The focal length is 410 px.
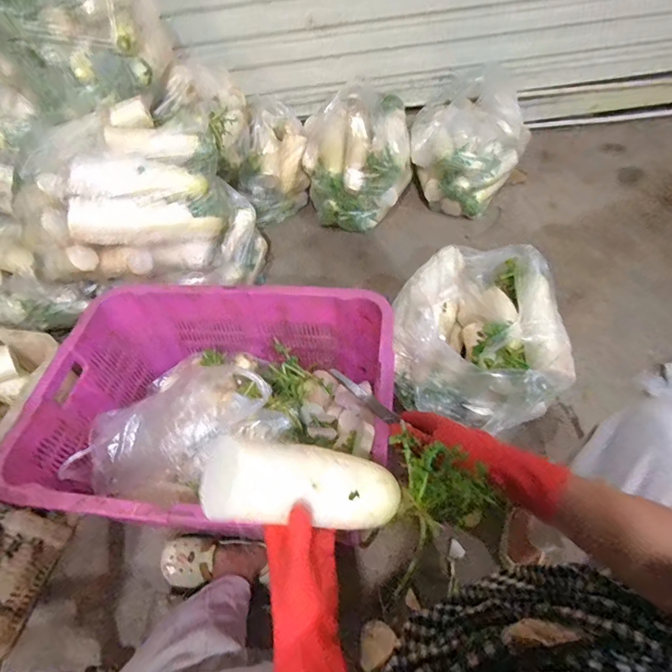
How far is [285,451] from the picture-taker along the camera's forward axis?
0.38 meters

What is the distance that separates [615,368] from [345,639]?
90.3cm

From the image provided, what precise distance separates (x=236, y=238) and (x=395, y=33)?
115.2cm

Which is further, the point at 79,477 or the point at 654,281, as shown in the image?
the point at 654,281

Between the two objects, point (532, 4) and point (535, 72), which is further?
point (535, 72)

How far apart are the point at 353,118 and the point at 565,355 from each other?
91.8 cm

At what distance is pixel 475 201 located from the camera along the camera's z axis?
4.639 ft

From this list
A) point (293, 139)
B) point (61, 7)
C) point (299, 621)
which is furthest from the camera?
point (293, 139)

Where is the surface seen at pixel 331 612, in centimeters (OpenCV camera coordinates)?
(-0.4, 24.7, 37.0)

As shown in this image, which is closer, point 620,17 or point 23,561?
point 23,561

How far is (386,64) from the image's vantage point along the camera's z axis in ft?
5.68

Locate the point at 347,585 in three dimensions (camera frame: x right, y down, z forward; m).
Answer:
(0.023, 0.496, 0.820)

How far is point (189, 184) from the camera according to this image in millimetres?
939

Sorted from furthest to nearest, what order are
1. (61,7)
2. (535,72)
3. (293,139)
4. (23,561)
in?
(535,72) → (293,139) → (61,7) → (23,561)

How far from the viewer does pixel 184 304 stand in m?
0.95

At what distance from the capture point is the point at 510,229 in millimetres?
1444

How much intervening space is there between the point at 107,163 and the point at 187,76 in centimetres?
50.0

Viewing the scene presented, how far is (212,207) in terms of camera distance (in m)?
0.99

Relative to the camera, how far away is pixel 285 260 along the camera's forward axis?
4.821ft

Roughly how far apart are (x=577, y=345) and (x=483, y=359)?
1.096 ft

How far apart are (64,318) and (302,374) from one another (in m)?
0.75

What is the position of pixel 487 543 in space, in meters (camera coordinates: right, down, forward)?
(0.322, 0.440, 0.877)

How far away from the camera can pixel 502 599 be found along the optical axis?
524 millimetres
